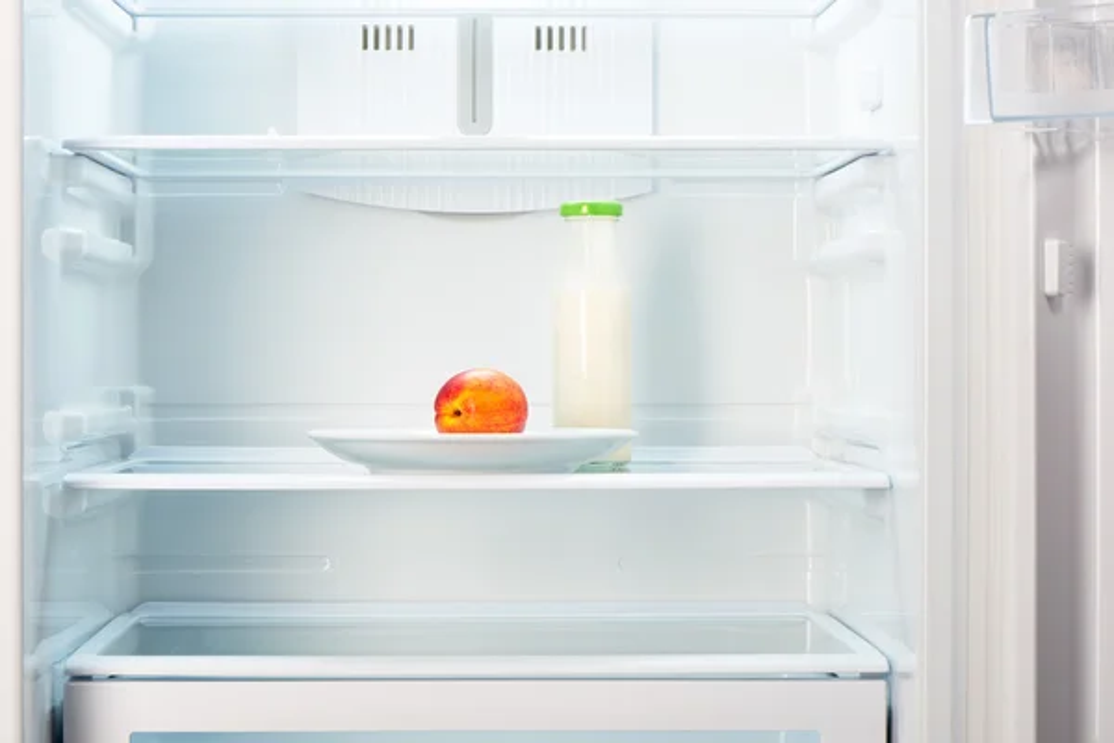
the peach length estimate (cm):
7
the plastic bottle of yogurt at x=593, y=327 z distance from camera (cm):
174
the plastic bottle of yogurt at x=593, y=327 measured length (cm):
21
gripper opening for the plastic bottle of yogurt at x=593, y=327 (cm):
6
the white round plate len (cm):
24
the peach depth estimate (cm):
169
